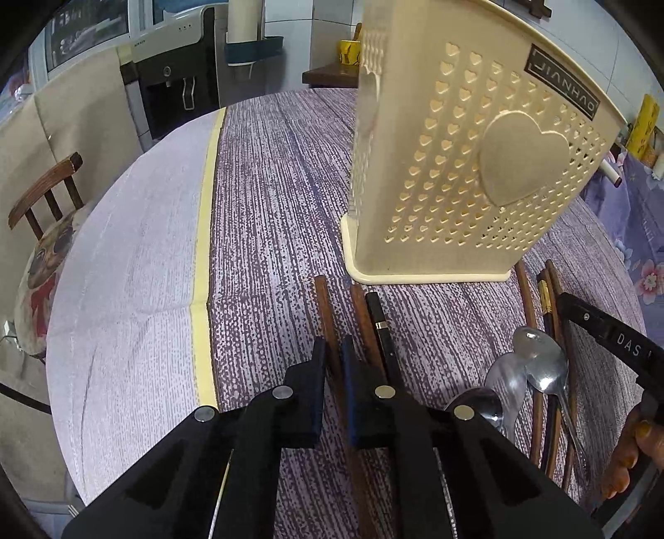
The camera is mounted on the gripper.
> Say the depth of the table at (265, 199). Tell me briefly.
I'd estimate 19.0 cm.
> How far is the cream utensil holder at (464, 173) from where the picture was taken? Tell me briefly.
Looks like 8.7 cm.
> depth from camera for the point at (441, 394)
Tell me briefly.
The point at (441, 394) sits about 11.8 cm away.
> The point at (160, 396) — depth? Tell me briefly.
Roughly 10.3 cm.
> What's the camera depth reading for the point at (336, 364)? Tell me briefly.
Close to 12.2 cm.
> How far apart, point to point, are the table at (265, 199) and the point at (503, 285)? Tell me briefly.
19.7 cm
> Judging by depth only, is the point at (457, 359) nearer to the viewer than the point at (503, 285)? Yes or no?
yes
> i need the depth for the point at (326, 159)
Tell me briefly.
The point at (326, 159) sits about 23.2 cm away.
